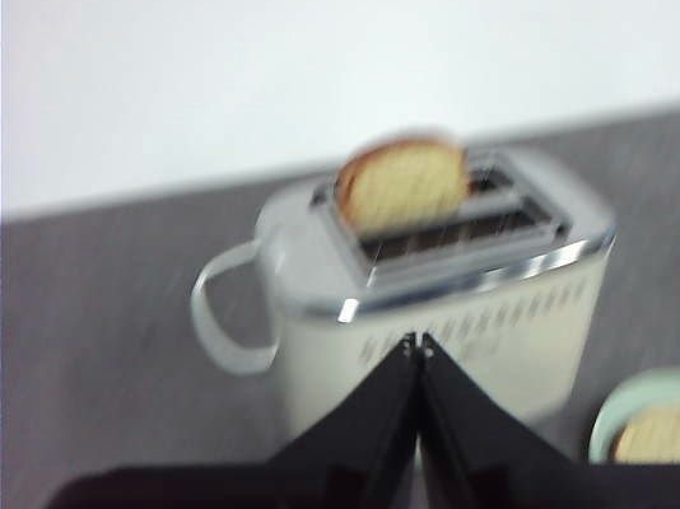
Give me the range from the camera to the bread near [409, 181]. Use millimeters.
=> 433 mm
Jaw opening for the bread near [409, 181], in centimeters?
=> 6.2 cm
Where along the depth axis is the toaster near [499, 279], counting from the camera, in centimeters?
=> 37.4 cm
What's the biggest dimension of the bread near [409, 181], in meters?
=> 0.105 m
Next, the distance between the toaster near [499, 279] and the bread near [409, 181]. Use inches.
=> 4.3 in
